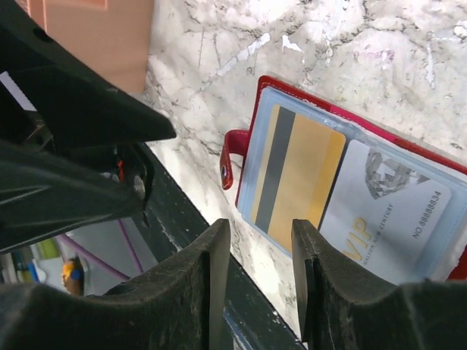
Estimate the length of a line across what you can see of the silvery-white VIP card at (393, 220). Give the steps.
Actual size ≈ 5.3 cm
Edge pixels: (334, 188), (427, 238)
Apparent size = √((427 − 334)² + (238 − 188)²) = 106 px
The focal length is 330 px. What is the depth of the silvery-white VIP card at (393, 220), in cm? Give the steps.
Distance = focal length × actual size / apparent size = 330 × 5.3 / 106 = 16.5 cm
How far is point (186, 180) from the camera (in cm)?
32.4
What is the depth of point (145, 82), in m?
0.351
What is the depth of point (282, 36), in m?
0.200
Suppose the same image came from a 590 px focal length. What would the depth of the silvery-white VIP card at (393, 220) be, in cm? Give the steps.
Distance = focal length × actual size / apparent size = 590 × 5.3 / 106 = 29.5 cm
